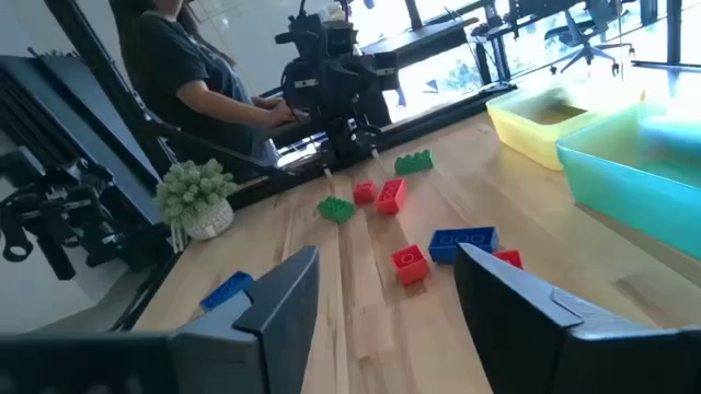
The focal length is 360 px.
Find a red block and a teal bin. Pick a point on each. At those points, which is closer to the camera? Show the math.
Red block: pixel (410, 263), depth ≈ 36.9 cm
Teal bin: pixel (609, 167), depth ≈ 30.0 cm
Compare the depths: 30.0 < 36.9
Closer: teal bin
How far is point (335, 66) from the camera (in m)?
0.538
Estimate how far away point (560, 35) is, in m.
2.830
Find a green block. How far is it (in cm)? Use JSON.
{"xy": [336, 209], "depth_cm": 54.8}
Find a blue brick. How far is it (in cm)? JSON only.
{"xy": [480, 235], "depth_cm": 35.9}
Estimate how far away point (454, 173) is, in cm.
54.7
